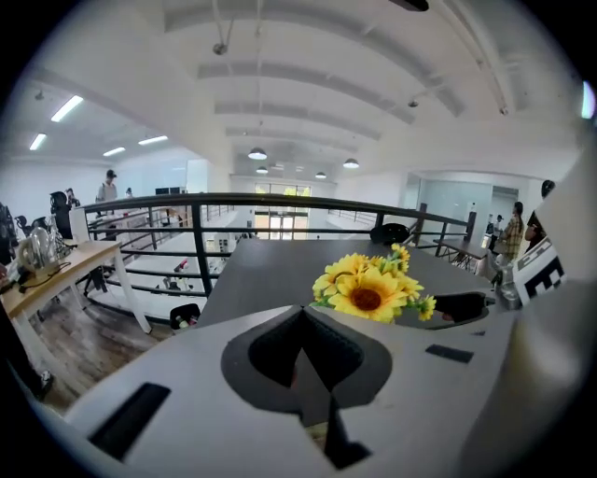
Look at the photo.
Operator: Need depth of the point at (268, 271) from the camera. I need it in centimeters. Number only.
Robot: 54.6
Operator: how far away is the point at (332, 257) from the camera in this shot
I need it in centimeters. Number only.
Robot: 73.2
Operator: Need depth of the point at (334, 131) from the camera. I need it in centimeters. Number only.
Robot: 442.8
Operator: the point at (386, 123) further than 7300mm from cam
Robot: no
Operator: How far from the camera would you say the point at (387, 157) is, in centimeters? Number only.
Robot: 441.0
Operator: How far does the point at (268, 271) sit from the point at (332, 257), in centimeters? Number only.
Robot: 35.1
